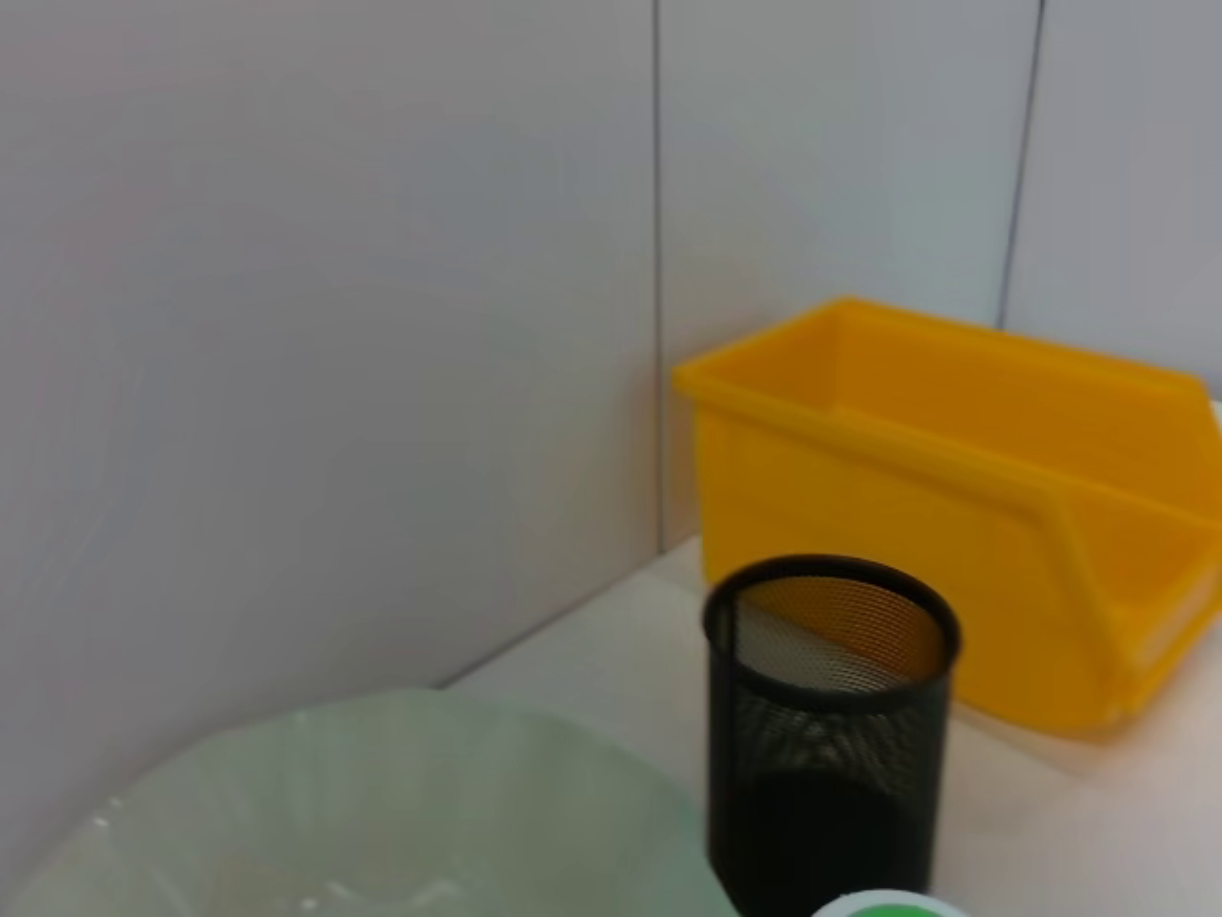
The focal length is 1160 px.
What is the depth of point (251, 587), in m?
0.421
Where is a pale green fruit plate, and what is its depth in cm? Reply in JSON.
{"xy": [409, 803], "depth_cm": 41.7}
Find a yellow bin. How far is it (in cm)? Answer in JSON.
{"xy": [829, 421], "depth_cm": 48.3}
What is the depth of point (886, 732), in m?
0.354
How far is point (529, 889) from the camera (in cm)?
40.3
